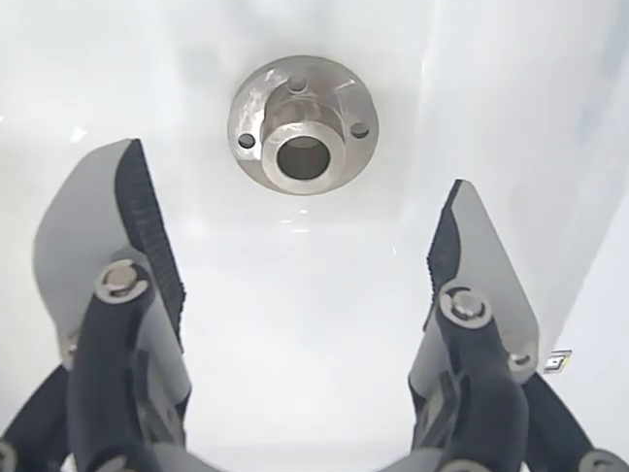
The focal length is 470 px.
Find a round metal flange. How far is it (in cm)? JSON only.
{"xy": [304, 125], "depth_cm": 15.4}
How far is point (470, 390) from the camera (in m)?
0.074
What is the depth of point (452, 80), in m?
0.170
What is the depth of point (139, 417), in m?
0.069
